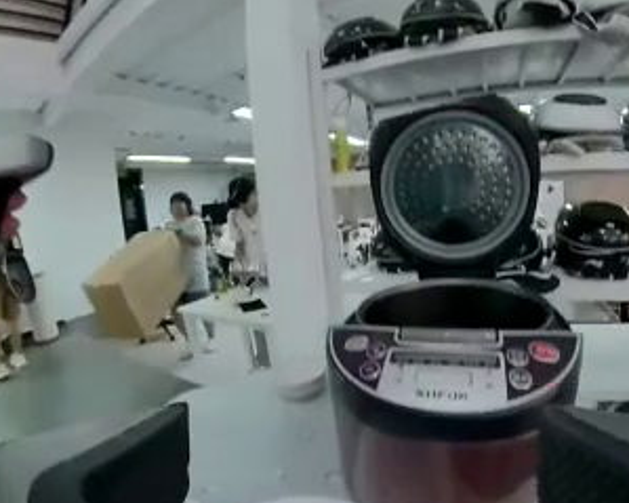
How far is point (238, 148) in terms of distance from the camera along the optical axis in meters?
5.966

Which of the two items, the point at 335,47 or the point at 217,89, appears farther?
the point at 217,89

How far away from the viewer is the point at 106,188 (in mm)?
3959

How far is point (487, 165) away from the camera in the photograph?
0.439m

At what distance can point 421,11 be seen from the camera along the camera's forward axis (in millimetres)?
886

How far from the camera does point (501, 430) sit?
0.167 meters

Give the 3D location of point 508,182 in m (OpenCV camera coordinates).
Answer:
(0.296, -0.109, 0.432)

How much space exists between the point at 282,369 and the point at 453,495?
40.7cm

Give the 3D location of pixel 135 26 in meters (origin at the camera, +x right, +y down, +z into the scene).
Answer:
(-1.201, -1.460, 1.734)

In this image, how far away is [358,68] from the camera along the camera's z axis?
3.579 ft

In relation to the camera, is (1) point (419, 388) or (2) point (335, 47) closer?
(1) point (419, 388)

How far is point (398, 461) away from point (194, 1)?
2.357 meters

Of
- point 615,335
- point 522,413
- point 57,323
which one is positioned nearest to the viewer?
point 522,413

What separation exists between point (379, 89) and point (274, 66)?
49.7 centimetres

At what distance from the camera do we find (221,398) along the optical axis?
0.559 metres

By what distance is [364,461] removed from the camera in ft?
0.756

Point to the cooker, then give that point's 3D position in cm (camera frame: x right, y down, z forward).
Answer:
(457, 384), at (9.6, 9.1, 19.5)

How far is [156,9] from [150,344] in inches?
136.36
